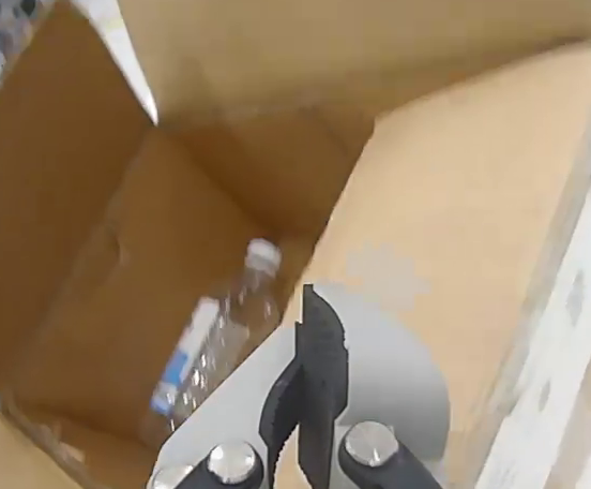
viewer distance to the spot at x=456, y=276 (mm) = 171
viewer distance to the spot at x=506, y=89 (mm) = 212
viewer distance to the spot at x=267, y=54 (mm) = 307
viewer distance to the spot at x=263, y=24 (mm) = 296
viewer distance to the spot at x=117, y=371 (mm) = 382
